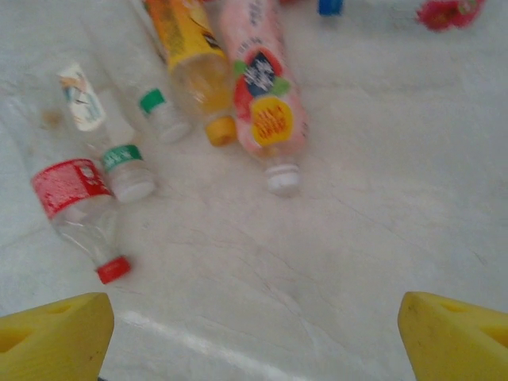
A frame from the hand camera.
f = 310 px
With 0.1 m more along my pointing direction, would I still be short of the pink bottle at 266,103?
Yes.

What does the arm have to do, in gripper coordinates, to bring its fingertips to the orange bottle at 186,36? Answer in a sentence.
It's 0.064 m to the left, 0.075 m up and 0.268 m forward.

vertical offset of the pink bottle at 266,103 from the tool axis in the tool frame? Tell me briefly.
Go 0.022 m up.

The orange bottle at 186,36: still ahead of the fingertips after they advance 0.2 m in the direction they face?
Yes.

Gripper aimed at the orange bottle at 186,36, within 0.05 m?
No.

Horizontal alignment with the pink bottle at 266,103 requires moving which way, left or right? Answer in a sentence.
The side of the gripper that the pink bottle at 266,103 is on is the right.

